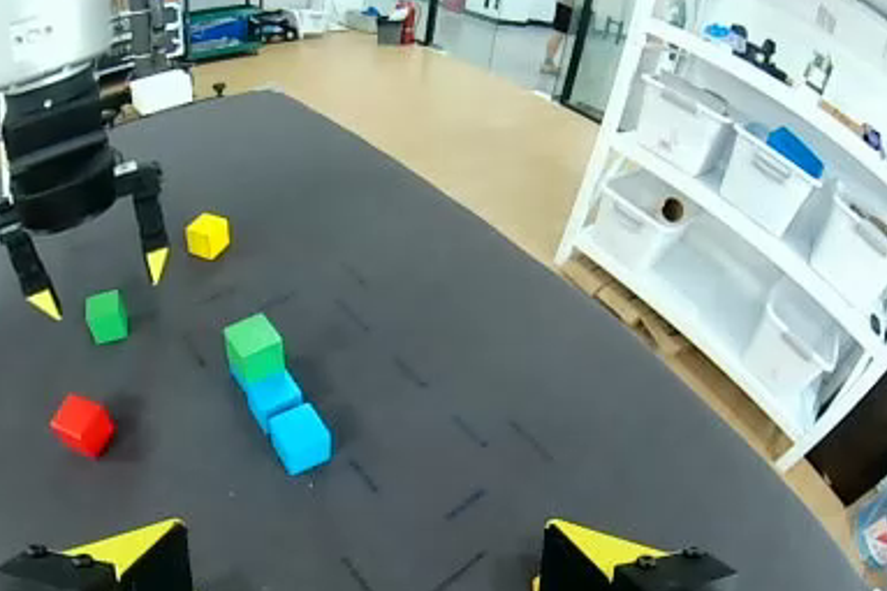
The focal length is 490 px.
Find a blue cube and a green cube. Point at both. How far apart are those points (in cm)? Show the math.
Blue cube: at (299, 432), depth: about 30.2 cm
Green cube: at (253, 344), depth: about 30.8 cm
Gap in the image plane: about 6.4 cm
Depth gap = 30.8 - 30.2 = 0.6 cm
Distance = sqrt(gap in the image plane^2 + depth gap^2) = sqrt(6.4^2 + 0.6^2) = 6.4 cm
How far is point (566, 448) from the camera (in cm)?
34.7
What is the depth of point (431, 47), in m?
3.541
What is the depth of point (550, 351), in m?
0.412
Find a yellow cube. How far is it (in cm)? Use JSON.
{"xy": [207, 232], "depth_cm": 43.3}
